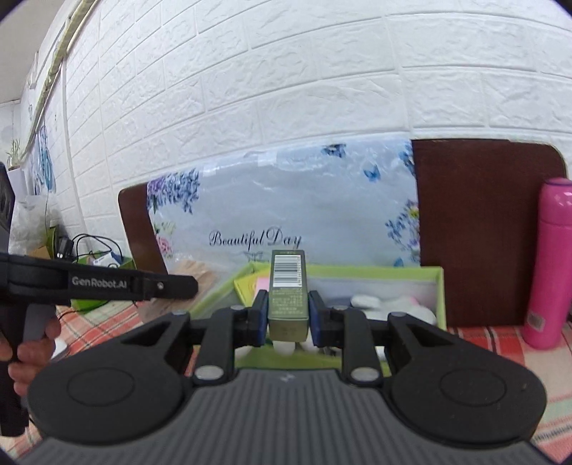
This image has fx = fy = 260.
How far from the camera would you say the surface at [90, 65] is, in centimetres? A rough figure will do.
about 51 cm
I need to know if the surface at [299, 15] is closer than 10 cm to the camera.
no
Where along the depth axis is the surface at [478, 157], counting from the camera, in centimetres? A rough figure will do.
about 23 cm
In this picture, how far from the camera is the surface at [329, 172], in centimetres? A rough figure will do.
about 32 cm
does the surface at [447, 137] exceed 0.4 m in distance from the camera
no
